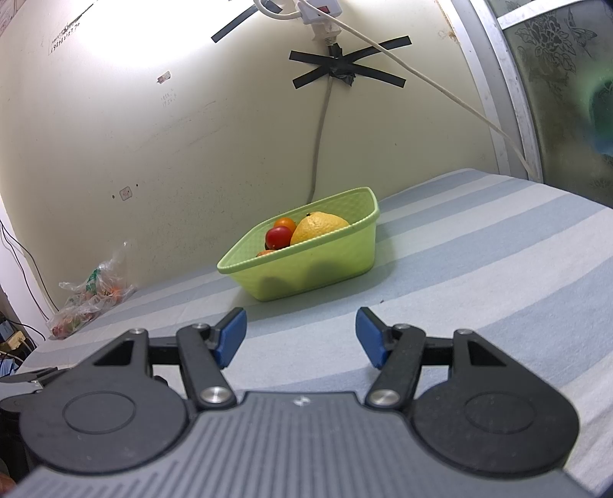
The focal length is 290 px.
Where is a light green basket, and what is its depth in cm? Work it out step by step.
Position in the image: (317, 264)
Endpoints: (228, 275), (376, 225)
Span in pixels = √((376 - 228)² + (275 - 225)²) = 156 px
Actual span ≈ 14.9 cm
Distance from the camera = focal length · actual span / span in pixels = 290 · 14.9 / 156 = 27.7 cm
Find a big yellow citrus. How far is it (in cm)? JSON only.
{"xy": [320, 226], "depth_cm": 26.1}
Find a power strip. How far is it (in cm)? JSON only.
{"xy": [322, 6], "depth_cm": 33.2}
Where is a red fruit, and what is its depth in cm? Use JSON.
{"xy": [278, 236], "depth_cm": 30.2}
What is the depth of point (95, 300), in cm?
53.3
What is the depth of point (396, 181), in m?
0.50
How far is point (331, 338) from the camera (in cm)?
19.9
